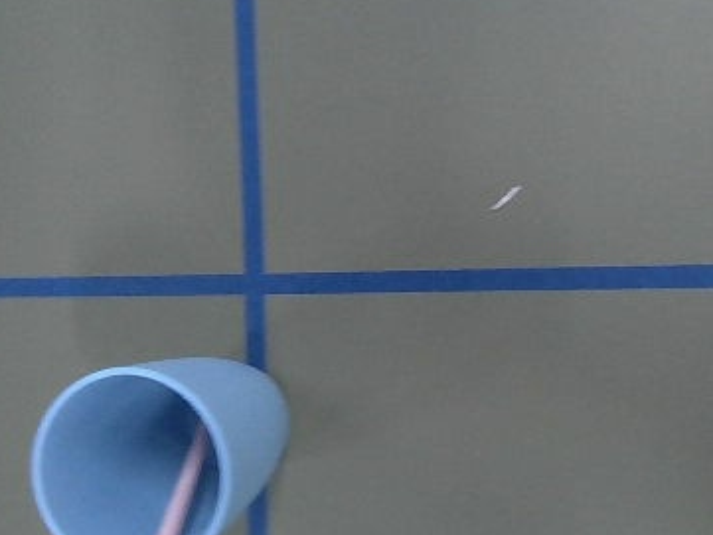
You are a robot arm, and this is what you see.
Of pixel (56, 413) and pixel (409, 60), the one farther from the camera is pixel (409, 60).
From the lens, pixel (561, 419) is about 405 millimeters away.
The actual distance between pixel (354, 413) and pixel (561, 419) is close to 96 millimeters.
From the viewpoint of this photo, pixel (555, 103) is 402 millimeters away.
